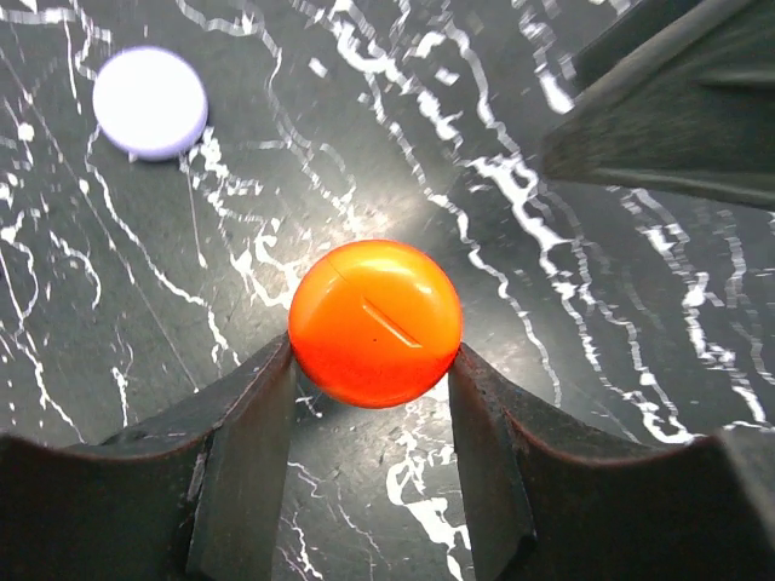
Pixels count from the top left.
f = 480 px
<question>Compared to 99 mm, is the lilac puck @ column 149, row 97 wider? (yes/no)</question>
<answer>No.</answer>
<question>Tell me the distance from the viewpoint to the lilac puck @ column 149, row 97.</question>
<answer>I'd estimate 21 cm.</answer>
